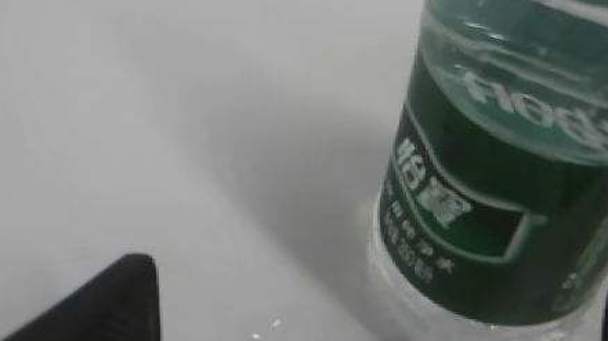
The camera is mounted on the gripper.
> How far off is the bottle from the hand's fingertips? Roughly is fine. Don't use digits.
Thirty-six millimetres.
